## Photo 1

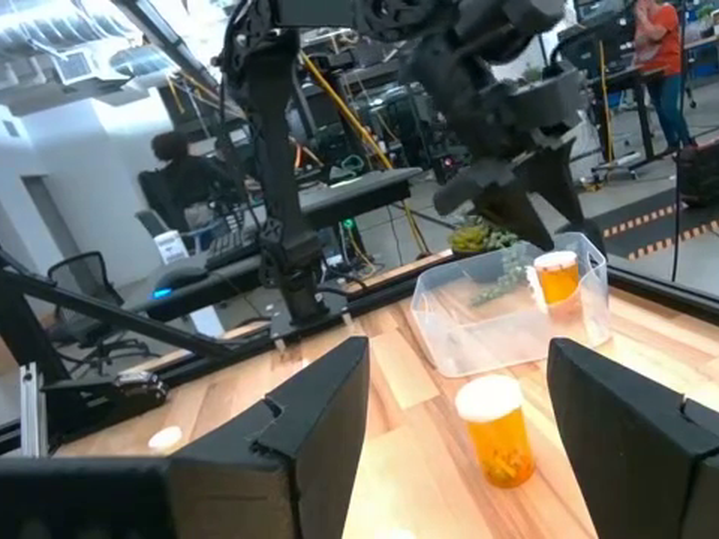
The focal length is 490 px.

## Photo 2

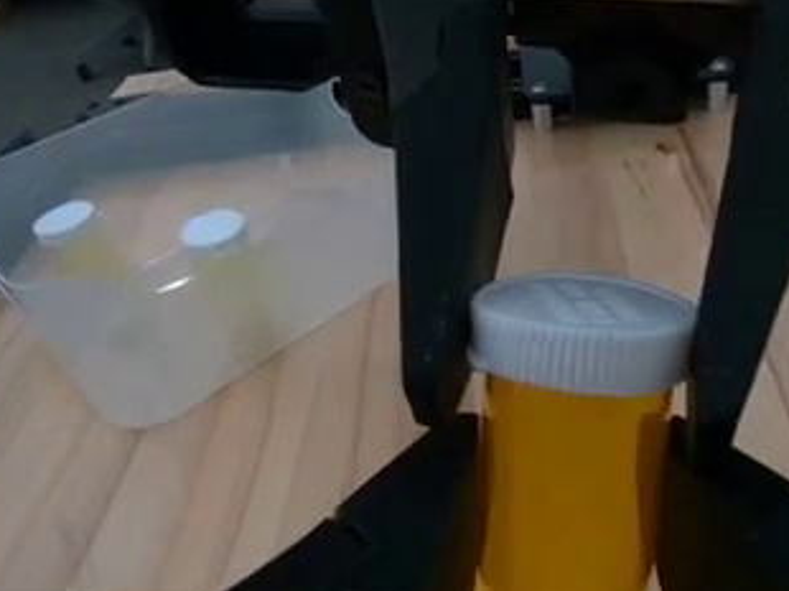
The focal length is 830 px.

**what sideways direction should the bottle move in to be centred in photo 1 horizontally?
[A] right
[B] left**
B

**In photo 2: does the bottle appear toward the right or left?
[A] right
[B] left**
B

